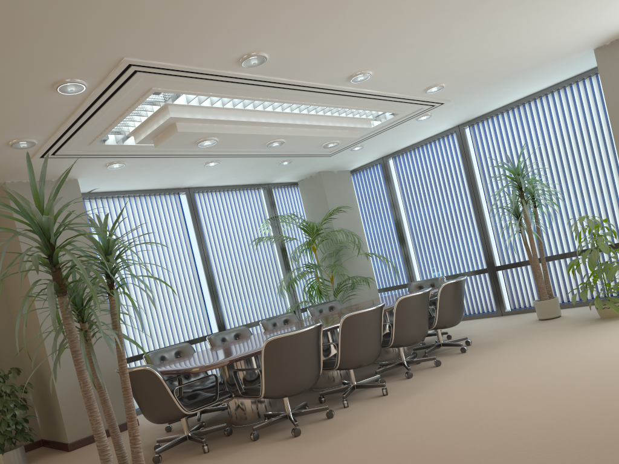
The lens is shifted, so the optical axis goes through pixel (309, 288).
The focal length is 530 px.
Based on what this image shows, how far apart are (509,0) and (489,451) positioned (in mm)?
3495

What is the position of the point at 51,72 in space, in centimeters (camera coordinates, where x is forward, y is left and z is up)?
(370, 179, 150)

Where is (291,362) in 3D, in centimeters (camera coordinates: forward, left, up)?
(438, 15, -61)

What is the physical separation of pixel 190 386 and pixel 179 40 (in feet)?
11.7

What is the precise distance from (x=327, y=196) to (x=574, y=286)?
4.18m

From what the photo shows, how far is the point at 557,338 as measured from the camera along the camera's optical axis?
5.76 m

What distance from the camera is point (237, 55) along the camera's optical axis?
13.5 feet

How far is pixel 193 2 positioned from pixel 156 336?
205 inches

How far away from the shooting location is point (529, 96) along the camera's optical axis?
24.4 ft

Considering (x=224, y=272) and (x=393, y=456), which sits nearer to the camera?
(x=393, y=456)

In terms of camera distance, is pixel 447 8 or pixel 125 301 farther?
pixel 125 301

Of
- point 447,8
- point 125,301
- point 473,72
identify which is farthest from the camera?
point 125,301

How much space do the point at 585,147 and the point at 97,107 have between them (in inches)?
243

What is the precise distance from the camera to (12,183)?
5.87 meters

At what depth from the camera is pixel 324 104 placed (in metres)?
5.75

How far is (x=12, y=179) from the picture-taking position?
19.1 feet

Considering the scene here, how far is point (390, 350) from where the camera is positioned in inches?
266

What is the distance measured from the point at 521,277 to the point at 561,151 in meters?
1.89

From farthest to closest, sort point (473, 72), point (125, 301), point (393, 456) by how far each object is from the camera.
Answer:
point (125, 301), point (473, 72), point (393, 456)

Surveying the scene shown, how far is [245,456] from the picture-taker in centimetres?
417

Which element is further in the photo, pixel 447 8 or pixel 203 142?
pixel 203 142

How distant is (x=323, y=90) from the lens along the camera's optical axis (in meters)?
5.27

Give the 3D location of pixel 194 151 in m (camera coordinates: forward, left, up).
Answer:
(6.36, 1.37, 1.63)
